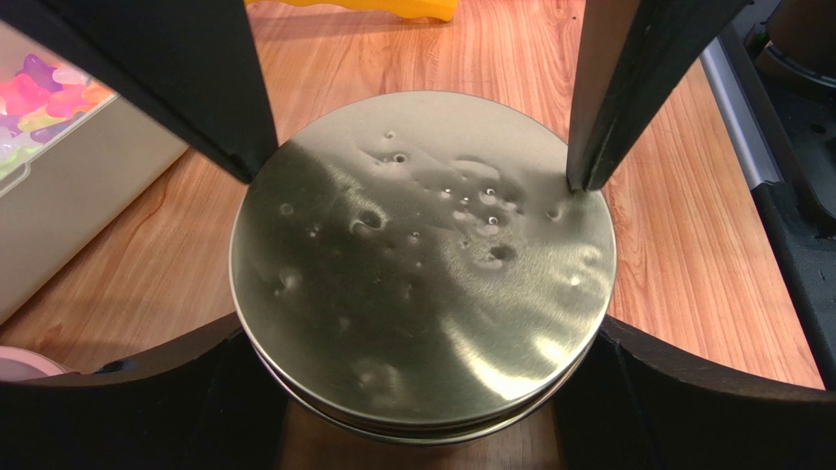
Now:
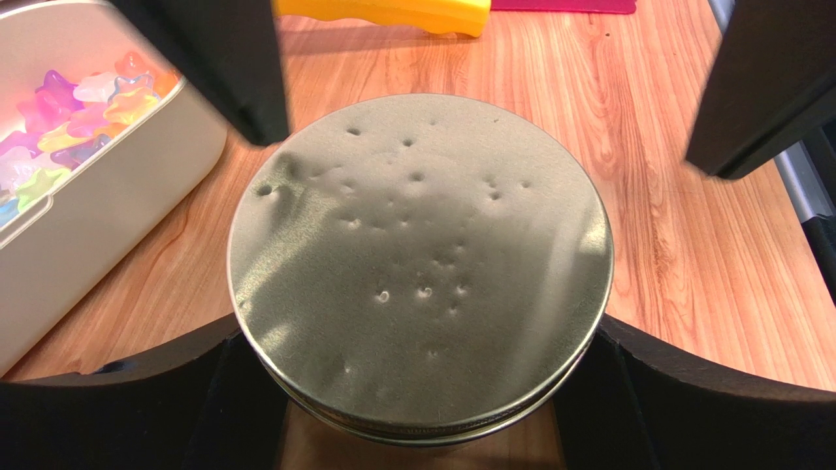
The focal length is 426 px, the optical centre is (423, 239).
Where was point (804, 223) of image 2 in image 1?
[753, 189]
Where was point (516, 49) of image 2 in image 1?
[485, 33]
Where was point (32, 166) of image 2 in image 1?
[12, 144]
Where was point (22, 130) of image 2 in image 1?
[3, 113]
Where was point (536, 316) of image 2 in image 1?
moved
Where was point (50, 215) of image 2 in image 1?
[27, 183]
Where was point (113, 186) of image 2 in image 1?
[89, 158]
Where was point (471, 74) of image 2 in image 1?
[442, 56]
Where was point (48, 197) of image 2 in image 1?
[25, 165]
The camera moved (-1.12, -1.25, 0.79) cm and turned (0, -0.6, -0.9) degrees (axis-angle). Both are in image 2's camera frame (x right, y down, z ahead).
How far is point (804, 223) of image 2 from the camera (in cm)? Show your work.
Match in image 1: (753, 189)
Lens distortion: small
Corrected for the turn = (753, 189) rotated by (0, 0.6, 0.9) degrees = (761, 194)
Parallax in x = 761 - 804 = -43 px
Pixels from centre = 761 - 423 = 338 px
Depth = (focal length × move right - pixels from centre × move ahead) / parallax = (426 × (-1.12) - 338 × 0.79) / (-43) = (-477.12 - 267.02) / (-43) = -744.14 / (-43) = 17.3 cm
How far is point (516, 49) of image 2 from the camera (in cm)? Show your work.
Match in image 1: (485, 33)
Lens distortion: small
Corrected for the turn = (485, 33) rotated by (0, 0.6, 0.9) degrees = (493, 34)
Parallax in x = 493 - 516 = -23 px
Pixels from centre = 493 - 423 = 70 px
Depth = (focal length × move right - pixels from centre × move ahead) / parallax = (426 × (-1.12) - 70 × 0.79) / (-23) = (-477.12 - 55.3) / (-23) = -532.42 / (-23) = 23.1 cm
